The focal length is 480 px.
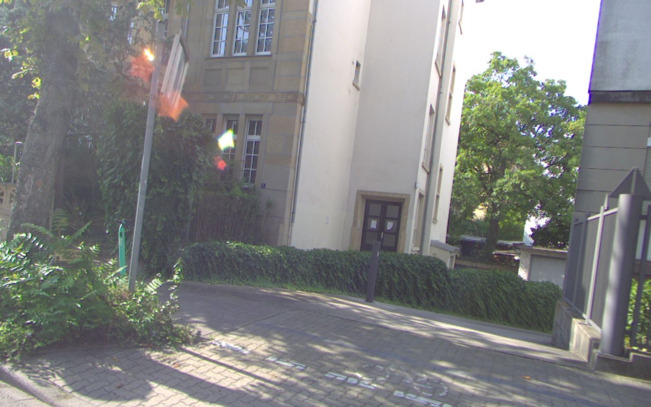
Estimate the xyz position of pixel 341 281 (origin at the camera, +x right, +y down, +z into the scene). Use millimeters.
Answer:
(375, 1857, 11841)

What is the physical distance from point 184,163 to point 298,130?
667 centimetres

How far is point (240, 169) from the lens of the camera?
1502 centimetres

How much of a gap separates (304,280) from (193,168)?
12.7ft

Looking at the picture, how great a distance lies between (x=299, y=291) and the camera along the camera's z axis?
10.1 meters

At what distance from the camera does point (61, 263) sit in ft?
15.9

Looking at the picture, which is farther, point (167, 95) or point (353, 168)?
point (353, 168)

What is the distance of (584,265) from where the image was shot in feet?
31.6

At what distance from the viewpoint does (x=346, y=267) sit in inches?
473

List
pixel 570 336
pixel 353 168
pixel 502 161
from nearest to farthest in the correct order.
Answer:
pixel 570 336 → pixel 353 168 → pixel 502 161

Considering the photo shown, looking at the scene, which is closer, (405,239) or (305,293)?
(305,293)

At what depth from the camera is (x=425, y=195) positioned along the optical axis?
21349 millimetres

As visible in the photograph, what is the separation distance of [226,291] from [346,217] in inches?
471

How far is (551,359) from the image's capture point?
6.58 m

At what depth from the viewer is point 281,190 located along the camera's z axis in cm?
1452

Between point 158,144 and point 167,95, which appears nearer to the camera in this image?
point 167,95

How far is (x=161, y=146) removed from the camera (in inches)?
322

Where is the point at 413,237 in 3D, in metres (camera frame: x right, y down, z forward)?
(3.41, 1.31, 19.57)

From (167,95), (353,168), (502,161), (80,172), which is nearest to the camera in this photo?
(167,95)

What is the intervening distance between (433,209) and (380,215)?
2.80 m

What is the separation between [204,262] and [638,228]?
279 inches

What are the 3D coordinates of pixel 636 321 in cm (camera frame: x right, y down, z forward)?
(382, 142, 635)

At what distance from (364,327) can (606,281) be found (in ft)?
11.7
